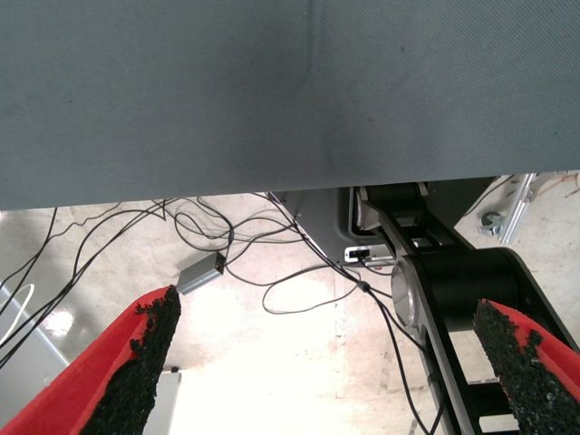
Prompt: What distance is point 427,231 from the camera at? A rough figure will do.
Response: 30 inches.

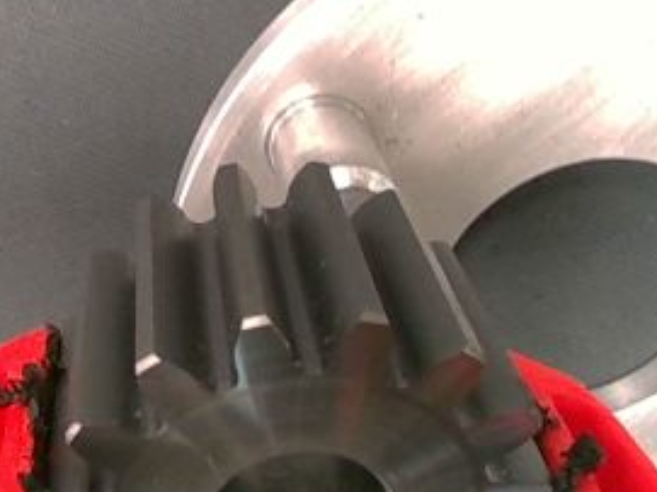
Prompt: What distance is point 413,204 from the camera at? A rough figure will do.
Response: 6 inches.

